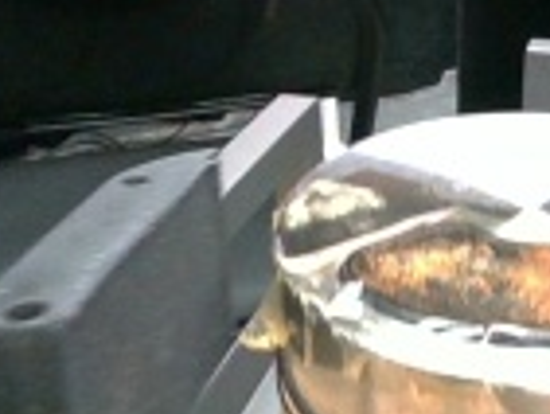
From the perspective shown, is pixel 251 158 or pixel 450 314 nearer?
pixel 450 314

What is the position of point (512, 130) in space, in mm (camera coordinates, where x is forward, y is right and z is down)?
(93, 27, -9)

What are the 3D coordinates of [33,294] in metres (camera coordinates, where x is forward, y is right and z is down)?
(0.078, -0.020, 0.007)

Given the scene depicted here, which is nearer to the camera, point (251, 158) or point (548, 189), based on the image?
point (548, 189)

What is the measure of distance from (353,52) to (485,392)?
2.373ft

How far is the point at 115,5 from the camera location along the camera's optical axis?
2.224 feet

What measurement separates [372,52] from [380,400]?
28.13 inches

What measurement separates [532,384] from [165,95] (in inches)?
28.92

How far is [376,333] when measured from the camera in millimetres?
64

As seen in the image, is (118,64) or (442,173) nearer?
(442,173)

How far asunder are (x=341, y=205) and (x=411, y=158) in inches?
0.45

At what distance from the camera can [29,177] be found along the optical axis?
1103 mm

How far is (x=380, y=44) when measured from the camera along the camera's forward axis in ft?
2.476

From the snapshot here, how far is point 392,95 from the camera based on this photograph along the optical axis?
2426mm

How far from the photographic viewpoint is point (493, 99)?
1289 mm

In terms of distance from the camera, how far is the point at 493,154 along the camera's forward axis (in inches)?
3.41

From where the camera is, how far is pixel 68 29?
69.0 cm
